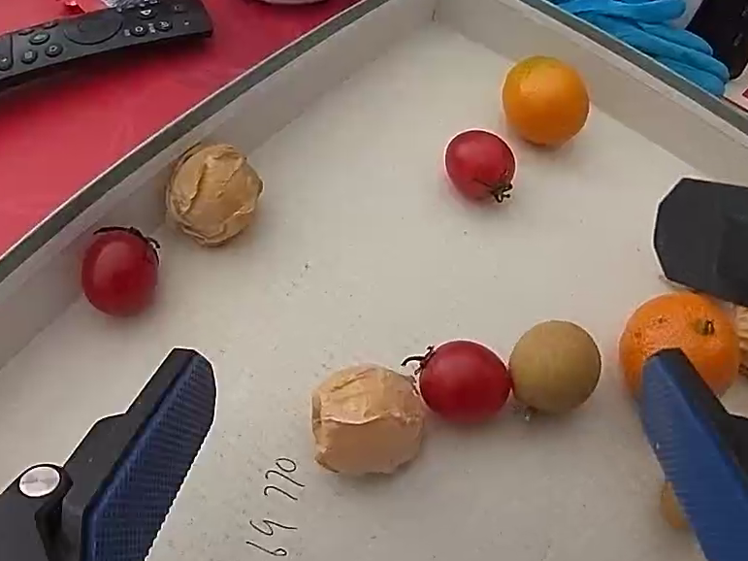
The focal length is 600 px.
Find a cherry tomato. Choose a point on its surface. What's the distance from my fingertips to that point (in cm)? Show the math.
Where the fingertips would meet: pixel (423, 353), depth ≈ 13.1 cm
Cherry tomato: pixel (465, 381), depth ≈ 14.8 cm
Forward = object depth − fingertip depth = 14.8 − 13.1 = 1.7 cm
Right of the fingertips ≈ 1.1 cm
Down from the fingertips ≈ 1.2 cm
Total distance = √(forward² + right² + down²) = √(1.7² + 1.1² + 1.2²) = 2.4 cm
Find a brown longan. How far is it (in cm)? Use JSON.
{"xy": [554, 367], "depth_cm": 14.8}
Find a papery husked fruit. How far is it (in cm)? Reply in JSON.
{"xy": [368, 420], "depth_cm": 12.9}
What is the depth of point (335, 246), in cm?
18.8
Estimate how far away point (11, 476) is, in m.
0.119
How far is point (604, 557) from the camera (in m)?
0.136
